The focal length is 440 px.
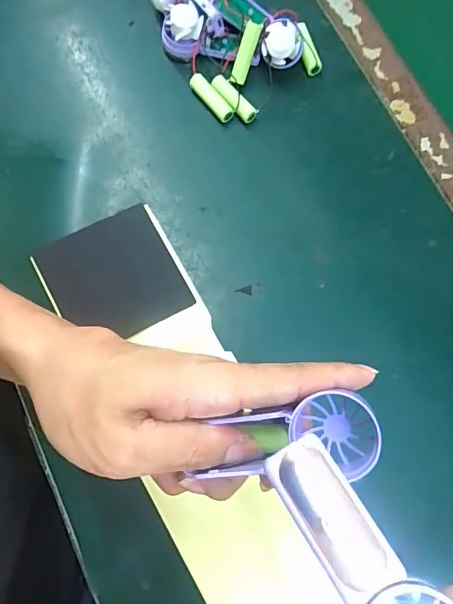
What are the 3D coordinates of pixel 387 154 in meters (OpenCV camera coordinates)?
(0.148, -0.136, 0.410)

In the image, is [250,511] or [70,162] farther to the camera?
[70,162]

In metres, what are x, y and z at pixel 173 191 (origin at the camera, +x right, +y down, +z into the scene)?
(-0.047, -0.099, 0.398)

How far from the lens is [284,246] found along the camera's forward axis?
38.4 centimetres

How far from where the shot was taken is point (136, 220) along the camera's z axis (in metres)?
0.386

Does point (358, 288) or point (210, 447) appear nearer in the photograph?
point (210, 447)

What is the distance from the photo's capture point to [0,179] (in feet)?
1.263

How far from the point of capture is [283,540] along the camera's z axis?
33.8 centimetres

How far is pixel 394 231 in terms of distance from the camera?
1.269ft

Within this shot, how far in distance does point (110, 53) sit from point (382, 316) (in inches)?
14.32

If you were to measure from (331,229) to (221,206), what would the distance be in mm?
98

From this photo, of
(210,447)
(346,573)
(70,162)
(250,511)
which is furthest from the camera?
(70,162)

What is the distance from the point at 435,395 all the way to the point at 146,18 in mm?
443

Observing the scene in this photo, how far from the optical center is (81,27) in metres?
0.445

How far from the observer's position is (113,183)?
15.39 inches

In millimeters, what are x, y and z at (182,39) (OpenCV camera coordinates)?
(-41, -243, 410)

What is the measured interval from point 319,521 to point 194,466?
0.065 m

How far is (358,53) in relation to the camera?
0.439 metres

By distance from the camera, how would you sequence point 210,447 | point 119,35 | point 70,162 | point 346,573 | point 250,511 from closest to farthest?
point 346,573 → point 210,447 → point 250,511 → point 70,162 → point 119,35

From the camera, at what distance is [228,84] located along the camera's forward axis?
41.6 cm

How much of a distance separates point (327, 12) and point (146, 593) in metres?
0.544

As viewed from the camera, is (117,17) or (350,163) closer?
(350,163)

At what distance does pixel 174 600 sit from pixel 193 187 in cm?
32.6
